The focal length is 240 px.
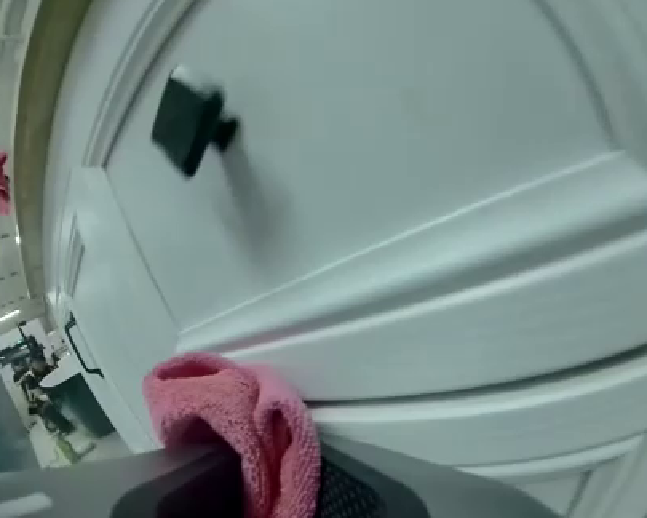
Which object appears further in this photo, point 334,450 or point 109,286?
point 109,286

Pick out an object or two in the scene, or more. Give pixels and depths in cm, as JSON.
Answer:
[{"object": "pink cloth", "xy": [248, 459], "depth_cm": 6.4}, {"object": "black knob", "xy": [192, 123], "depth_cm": 6.7}]

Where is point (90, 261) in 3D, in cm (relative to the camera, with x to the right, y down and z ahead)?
(-21.6, -1.0, 16.6)

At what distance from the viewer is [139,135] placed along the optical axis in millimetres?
100

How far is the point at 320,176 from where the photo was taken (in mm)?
75

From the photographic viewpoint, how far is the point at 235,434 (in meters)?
0.068

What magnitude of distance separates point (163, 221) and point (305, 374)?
10.2 cm

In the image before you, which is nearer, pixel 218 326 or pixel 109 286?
pixel 218 326

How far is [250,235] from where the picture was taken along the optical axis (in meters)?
0.090

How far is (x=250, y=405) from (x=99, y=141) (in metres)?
0.173

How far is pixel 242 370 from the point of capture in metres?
0.089

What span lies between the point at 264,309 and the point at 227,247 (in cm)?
3.0

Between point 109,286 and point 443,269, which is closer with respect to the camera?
point 443,269

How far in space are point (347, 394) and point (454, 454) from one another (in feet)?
0.151

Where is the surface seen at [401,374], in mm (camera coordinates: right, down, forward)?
(26, 35, 70)

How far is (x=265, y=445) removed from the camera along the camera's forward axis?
7.0 cm

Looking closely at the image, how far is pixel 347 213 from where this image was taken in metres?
0.074

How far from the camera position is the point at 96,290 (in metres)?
0.175
